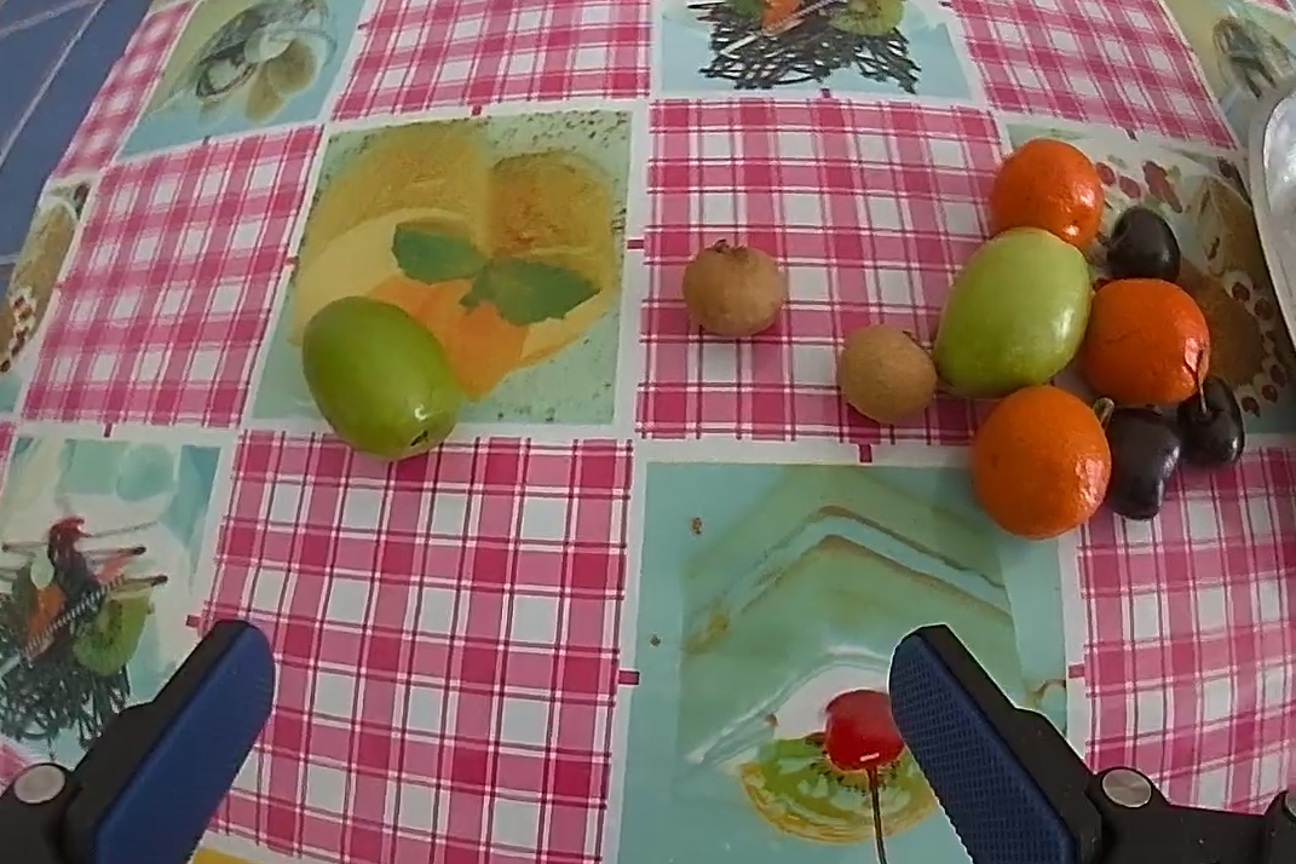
If the camera image were flipped horizontally, on which side of the dark plum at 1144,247 would the green fruit at 378,372 appear, left or right? right
If the dark plum were pushed straight toward the green fruit at 378,372, which way would it move from the camera's view, left or right? left
